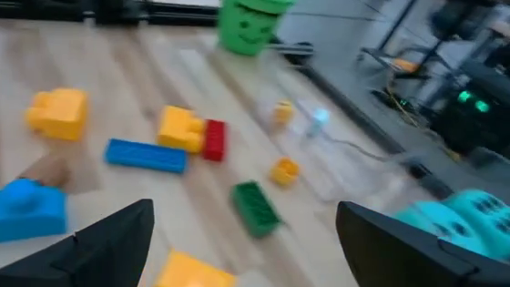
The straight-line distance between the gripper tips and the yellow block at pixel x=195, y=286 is 174 millimetres.
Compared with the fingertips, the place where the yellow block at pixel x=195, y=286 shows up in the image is lower.
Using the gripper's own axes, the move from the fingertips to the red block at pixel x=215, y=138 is 16 millimetres left, 60 millimetres down and 301 millimetres forward.
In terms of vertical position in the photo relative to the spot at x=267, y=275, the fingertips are further up.
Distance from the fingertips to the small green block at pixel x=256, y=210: 240 millimetres.
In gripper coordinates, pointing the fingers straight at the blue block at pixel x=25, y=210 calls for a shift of 176 millimetres left and 71 millimetres down.
